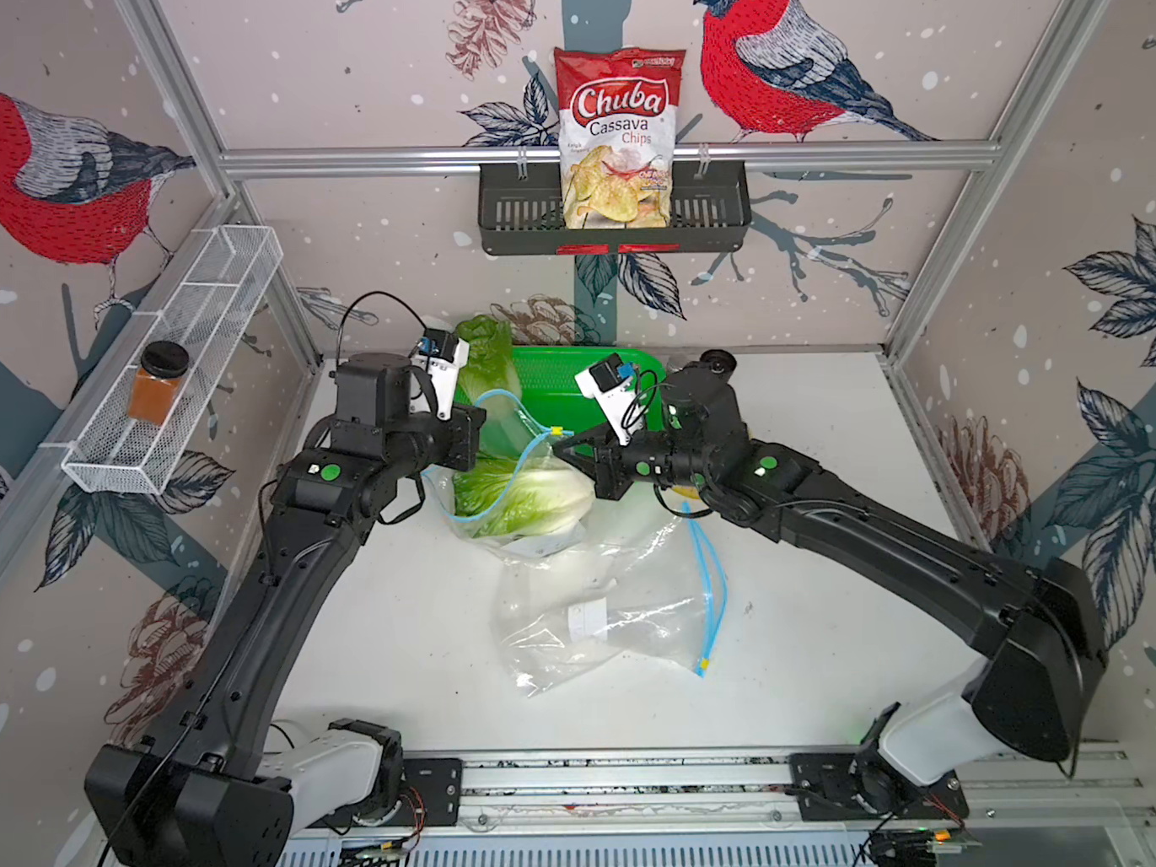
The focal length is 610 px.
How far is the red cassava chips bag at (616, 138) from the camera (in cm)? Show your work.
Edges: (558, 138), (673, 138)
Physical size ≈ 16.5 cm
Size in the image = 673 − 558 = 115 px
Depth = focal length × physical size ÷ size in the image = 610 × 16.5 ÷ 115 = 87.5 cm
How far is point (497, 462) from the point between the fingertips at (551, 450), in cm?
7.9
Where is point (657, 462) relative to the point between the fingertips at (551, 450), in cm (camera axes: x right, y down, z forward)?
11.4, 0.5, -8.9
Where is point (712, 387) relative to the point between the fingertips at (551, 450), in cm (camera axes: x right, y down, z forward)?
15.7, -7.1, -14.8
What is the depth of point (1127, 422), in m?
0.76
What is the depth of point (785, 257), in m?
1.15
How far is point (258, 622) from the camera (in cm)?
43.4
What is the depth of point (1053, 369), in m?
0.88
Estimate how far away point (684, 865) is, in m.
0.71
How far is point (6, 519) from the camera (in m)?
0.58
